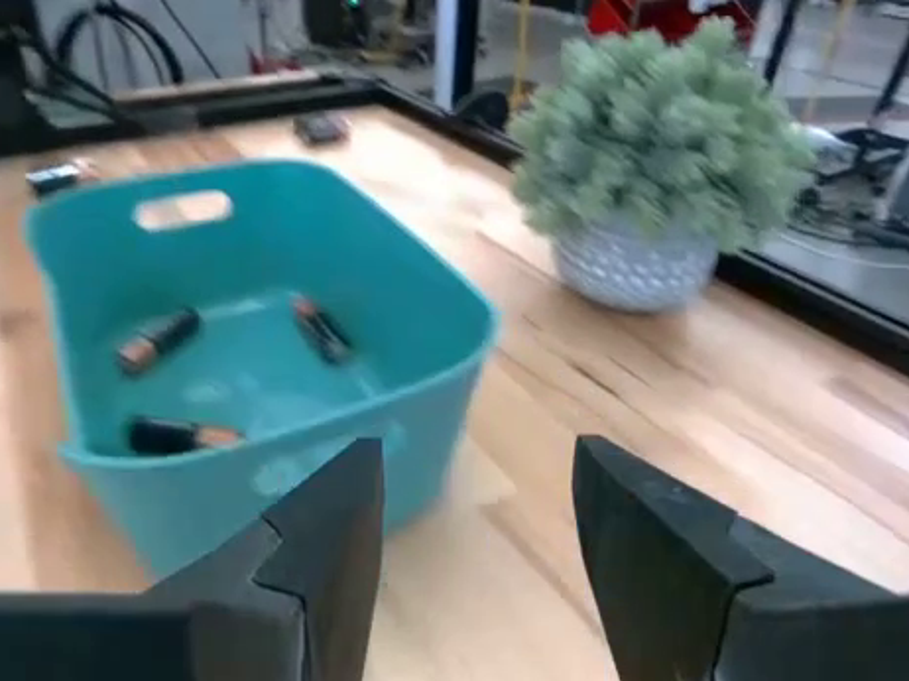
If the Duracell battery seen at (x=160, y=335) were nudged slightly to the right in the image, would the gap between it and the black-and-copper battery seen at (x=317, y=325) in the photo shrink?
=> yes
For someone standing across from the camera and looking straight back at it, is the Duracell battery seen at (x=160, y=335) to the right or left of the black-and-copper battery seen at (x=317, y=325)?
=> right
